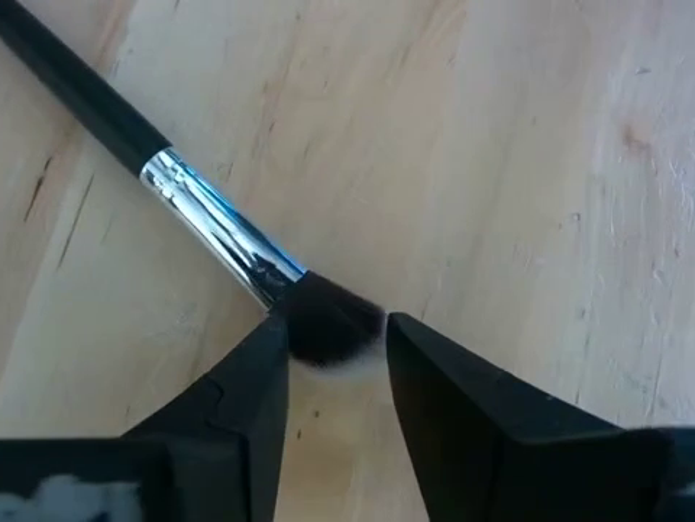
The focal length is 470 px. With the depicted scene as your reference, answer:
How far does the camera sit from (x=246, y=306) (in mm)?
116

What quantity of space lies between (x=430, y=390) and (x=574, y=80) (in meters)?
0.104

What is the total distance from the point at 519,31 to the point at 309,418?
0.397 feet

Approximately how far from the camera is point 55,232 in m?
0.115

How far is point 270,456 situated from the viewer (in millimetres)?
77

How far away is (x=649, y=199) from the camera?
0.137 metres

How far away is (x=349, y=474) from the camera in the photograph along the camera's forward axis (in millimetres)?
118

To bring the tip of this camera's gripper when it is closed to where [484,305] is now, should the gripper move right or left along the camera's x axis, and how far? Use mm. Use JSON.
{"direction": "right", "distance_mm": 36}

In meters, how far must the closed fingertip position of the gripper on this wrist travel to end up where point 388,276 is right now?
0.023

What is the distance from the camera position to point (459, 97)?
13.3 cm

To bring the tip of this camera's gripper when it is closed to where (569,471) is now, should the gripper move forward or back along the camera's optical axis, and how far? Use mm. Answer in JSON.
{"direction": "back", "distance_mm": 59}

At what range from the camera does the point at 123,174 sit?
11.7 centimetres

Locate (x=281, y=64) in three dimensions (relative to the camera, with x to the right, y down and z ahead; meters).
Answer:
(-0.018, -0.054, 0.128)

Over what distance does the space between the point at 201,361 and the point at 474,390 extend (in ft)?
0.228

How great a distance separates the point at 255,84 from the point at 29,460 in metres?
0.113

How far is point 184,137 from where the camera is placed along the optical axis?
0.122 m

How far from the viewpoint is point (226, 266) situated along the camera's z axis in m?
0.112

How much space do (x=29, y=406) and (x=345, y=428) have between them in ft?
0.259

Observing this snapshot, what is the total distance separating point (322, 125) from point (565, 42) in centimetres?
7.4

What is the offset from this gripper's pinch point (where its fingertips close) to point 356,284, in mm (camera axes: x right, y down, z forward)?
(3, -11, 14)

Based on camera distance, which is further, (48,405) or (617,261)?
(617,261)

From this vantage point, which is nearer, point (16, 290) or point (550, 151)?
point (16, 290)

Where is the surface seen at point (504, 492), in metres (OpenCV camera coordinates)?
(0.020, 0.029, 0.062)

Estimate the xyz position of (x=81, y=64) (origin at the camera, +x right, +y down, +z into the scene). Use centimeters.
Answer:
(-6.8, -5.0, 11.3)
